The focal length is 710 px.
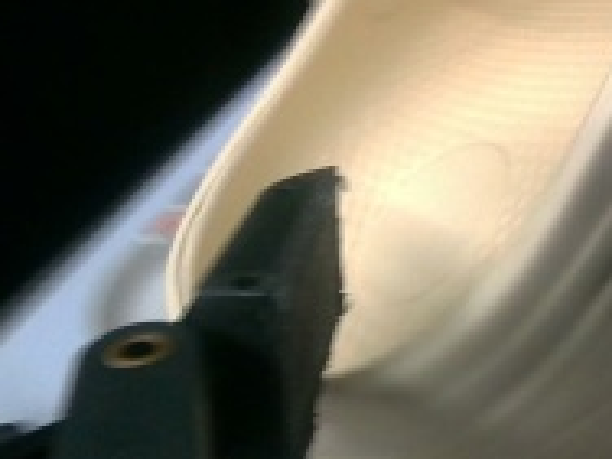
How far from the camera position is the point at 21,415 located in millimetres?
443

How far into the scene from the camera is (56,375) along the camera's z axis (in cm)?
45.0

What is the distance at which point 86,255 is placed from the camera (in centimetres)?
51.1

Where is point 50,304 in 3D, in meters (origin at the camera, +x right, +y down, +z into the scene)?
(-0.162, 0.048, 0.496)

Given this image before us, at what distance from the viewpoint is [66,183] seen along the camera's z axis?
59.1 cm

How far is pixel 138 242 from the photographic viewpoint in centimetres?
49.4

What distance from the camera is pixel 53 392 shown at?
443mm

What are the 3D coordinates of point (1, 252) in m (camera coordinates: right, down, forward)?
(-0.221, 0.016, 0.571)

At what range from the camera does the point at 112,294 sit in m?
0.473

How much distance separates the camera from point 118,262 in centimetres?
49.1

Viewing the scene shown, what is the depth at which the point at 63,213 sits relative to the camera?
598 millimetres
